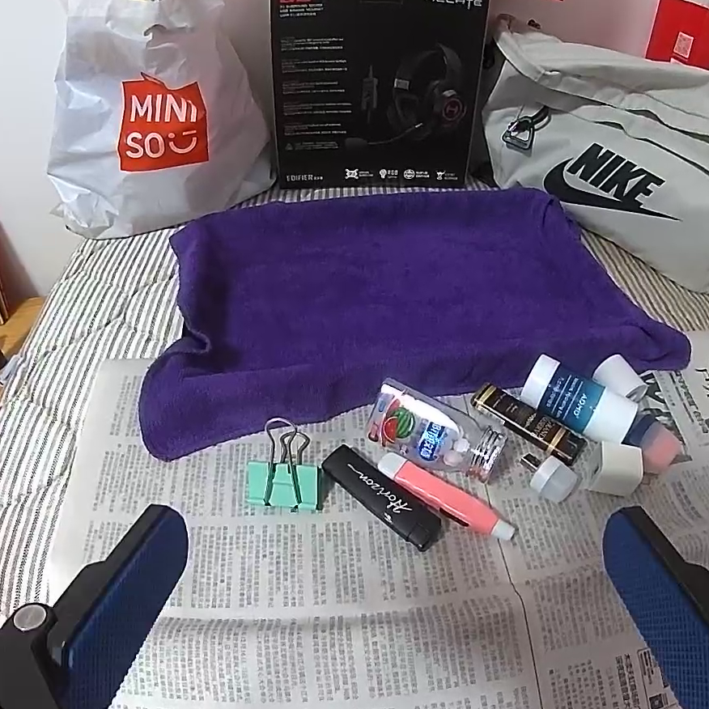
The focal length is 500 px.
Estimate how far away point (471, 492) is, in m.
0.288
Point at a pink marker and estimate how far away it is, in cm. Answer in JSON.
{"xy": [452, 501], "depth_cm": 27.1}
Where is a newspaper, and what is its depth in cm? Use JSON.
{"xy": [323, 655], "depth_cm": 20.9}
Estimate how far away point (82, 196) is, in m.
0.411
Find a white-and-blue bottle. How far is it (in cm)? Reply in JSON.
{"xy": [582, 396], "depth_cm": 29.9}
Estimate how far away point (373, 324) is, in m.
0.374
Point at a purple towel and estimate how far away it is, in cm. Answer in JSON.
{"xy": [389, 299], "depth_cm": 39.4}
